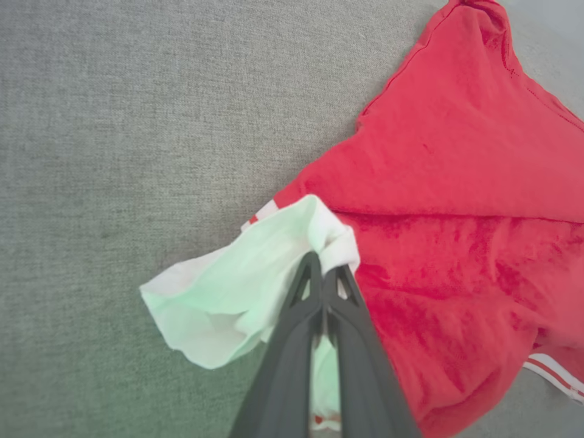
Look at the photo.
the surface at [250, 203] depth estimate (inches) = 6.2
depth at the surface at [28, 124] (inches) = 5.7
the surface at [373, 141] distance from lens (inches) = 6.8
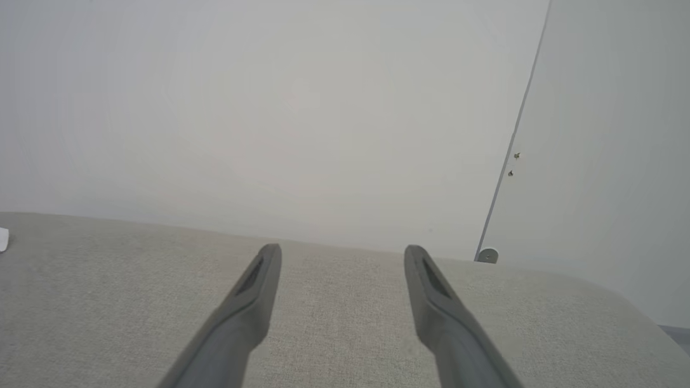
the surface at [523, 145] depth estimate (inches) = 22.9
depth at the surface at [335, 29] (inches) = 20.5
the surface at [518, 219] distance from lens (inches) = 25.0
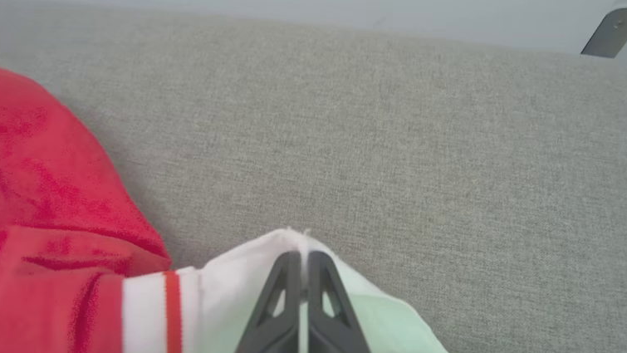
the surface at [85, 62] depth estimate (inches) = 11.0
depth at the surface at [462, 240] (inches) = 8.1
the surface at [188, 96] distance from lens (inches) = 10.1
